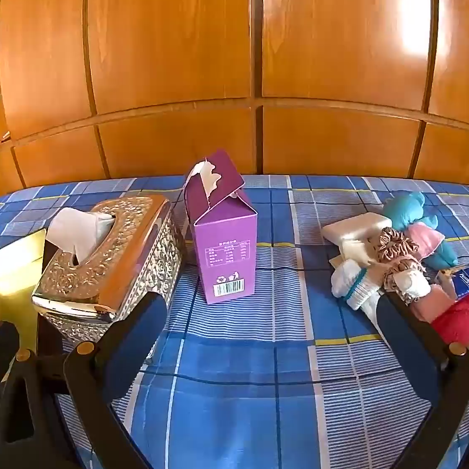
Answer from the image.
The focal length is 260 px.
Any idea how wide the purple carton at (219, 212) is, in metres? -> roughly 0.060 metres
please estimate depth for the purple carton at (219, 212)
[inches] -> The purple carton at (219, 212) sits about 8.8 inches away.
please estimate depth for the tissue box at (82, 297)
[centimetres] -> That's 15.6 centimetres.
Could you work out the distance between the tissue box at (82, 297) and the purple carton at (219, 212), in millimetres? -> They're about 141 millimetres apart.
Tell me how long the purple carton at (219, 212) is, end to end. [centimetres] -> Best guess, 16.1 centimetres.
